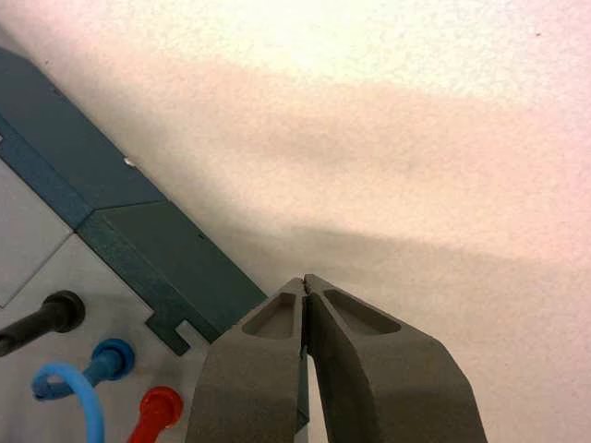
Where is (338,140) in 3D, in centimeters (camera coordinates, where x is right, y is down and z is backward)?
(2.1, -4.1, -20.0)

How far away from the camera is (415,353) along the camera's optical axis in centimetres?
8.0

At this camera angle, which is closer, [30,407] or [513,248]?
[30,407]

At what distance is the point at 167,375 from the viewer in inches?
4.79

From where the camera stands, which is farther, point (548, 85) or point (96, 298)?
point (548, 85)

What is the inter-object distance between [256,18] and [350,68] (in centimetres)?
5.3

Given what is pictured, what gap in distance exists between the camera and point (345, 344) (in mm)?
87

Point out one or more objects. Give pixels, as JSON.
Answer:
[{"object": "plugged wires", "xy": [68, 378]}]

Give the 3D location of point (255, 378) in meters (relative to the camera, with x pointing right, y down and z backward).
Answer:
(-0.007, 0.029, -0.071)

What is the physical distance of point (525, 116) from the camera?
197 mm

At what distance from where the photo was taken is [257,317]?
3.80 inches

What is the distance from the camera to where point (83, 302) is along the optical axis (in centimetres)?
11.9

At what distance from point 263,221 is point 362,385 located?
138 mm

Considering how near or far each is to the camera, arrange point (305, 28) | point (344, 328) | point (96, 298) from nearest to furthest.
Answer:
point (344, 328) < point (96, 298) < point (305, 28)

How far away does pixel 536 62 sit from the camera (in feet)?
0.635

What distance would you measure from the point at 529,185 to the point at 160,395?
0.193 m

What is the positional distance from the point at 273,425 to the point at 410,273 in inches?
5.99

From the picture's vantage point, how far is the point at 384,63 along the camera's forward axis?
19.5 cm
